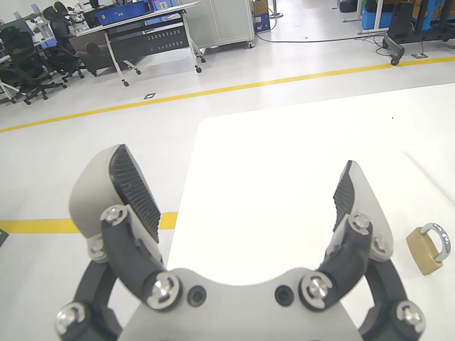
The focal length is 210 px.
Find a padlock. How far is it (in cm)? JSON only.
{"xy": [427, 251], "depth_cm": 21.7}
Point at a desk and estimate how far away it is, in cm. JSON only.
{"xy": [302, 132], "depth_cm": 41.6}
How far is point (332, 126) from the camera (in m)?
0.41
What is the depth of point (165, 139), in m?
1.76
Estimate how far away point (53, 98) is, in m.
3.04
